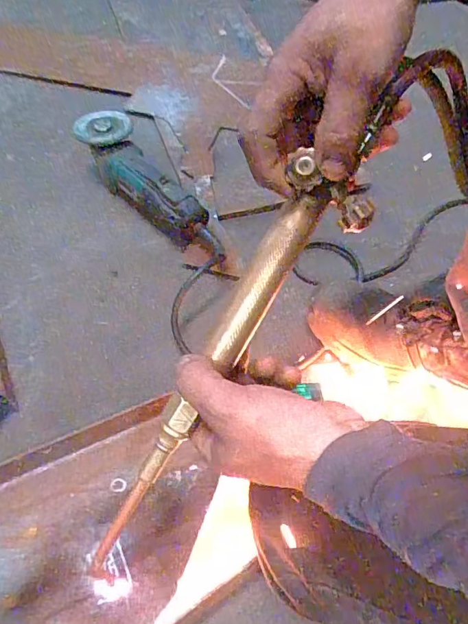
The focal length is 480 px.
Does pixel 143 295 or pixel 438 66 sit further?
pixel 143 295

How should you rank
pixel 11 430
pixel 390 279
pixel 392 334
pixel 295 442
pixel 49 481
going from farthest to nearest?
pixel 390 279
pixel 392 334
pixel 11 430
pixel 49 481
pixel 295 442

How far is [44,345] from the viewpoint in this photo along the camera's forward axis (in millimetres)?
639

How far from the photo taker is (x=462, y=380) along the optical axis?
1.780ft

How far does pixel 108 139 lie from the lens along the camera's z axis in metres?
0.78

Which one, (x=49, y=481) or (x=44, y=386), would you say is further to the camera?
(x=44, y=386)

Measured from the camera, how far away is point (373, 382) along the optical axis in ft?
1.98

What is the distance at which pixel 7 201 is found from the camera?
2.545 ft

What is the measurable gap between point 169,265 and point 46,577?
44.0 cm

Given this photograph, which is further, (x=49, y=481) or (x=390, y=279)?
(x=390, y=279)

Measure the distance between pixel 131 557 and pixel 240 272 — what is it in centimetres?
42.6

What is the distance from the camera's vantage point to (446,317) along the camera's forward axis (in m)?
0.53

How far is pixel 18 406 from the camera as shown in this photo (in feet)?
1.82

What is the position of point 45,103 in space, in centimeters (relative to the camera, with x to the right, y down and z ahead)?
(-38.2, -42.4, 97.4)

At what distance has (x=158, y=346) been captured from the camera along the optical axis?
65.0cm

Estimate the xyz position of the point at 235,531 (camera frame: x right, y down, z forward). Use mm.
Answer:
(2, 219, 479)

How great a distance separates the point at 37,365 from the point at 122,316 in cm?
13.1

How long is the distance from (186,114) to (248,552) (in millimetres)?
832

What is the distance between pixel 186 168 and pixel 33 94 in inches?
15.56

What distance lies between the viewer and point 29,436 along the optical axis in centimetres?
54.5

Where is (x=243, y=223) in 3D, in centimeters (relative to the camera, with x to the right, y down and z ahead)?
(1.6, -14.5, 78.1)

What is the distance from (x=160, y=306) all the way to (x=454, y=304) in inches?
15.29

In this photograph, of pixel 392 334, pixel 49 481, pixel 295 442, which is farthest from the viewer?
pixel 392 334
